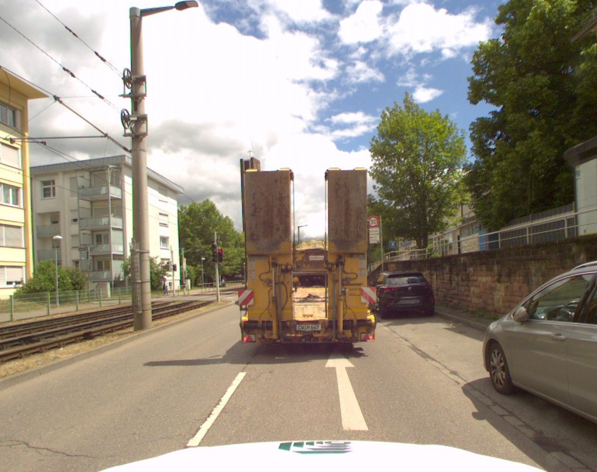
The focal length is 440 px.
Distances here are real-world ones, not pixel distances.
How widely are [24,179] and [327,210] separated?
1175 inches

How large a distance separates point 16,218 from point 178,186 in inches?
1051

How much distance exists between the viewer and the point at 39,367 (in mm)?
7149

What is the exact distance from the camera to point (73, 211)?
48073 millimetres

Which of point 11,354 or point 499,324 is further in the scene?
point 11,354

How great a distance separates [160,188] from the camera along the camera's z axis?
2082 inches

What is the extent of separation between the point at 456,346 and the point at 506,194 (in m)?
8.58

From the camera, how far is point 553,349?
4073 millimetres

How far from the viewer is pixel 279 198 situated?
829cm

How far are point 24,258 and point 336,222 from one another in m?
29.3

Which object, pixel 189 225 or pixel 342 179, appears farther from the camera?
pixel 189 225

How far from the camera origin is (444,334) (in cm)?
1032

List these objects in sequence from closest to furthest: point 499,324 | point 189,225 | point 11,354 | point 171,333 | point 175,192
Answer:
1. point 499,324
2. point 11,354
3. point 171,333
4. point 175,192
5. point 189,225

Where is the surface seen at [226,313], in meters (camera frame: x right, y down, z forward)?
(-2.97, 3.17, 18.17)

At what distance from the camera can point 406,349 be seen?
849 cm

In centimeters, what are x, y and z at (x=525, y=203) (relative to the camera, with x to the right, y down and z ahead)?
(840, -116, 1638)

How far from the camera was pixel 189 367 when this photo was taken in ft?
24.2

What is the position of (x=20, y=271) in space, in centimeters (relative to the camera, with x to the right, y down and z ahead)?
(-1855, 245, 3003)

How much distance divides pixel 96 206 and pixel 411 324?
4259 cm

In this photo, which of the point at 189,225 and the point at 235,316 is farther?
the point at 189,225

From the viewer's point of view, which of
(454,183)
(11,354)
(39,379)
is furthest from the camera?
(454,183)

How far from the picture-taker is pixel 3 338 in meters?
13.8

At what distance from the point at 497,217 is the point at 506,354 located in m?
13.7
